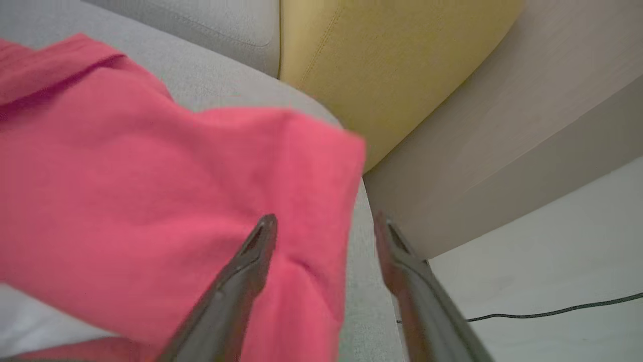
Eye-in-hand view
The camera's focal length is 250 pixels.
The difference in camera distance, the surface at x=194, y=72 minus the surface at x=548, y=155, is -3.9 inches.
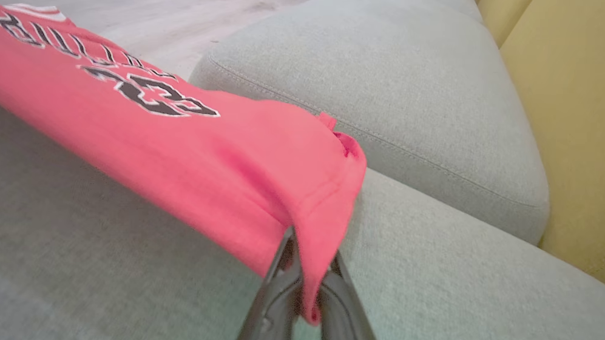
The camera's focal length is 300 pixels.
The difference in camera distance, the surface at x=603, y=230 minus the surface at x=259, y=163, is 7.8 inches.
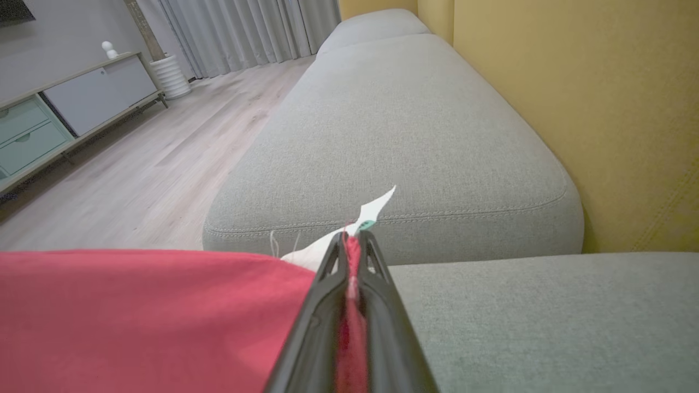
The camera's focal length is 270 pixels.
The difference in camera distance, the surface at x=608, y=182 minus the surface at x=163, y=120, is -72.0 inches.
